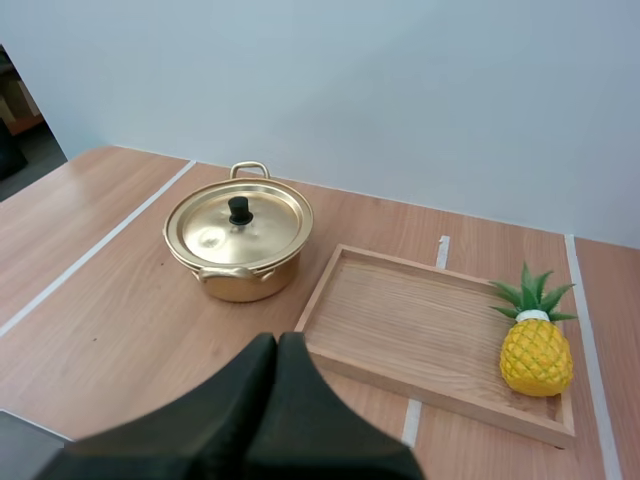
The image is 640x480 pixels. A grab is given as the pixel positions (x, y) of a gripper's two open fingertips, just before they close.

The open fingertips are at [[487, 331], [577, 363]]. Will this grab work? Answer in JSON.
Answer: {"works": true}

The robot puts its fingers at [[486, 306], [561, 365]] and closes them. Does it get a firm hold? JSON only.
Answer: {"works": false, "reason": "finger_hits_object"}

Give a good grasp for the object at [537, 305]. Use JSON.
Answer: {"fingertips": [[501, 296], [573, 348]]}

